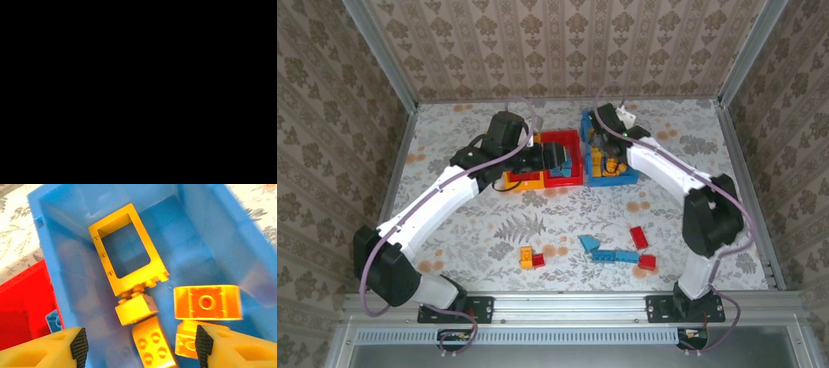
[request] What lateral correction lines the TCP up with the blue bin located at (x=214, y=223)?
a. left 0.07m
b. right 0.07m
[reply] b.
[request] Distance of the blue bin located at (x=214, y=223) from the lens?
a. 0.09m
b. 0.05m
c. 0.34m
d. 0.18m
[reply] d.
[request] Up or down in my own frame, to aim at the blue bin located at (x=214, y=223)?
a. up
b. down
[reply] a.
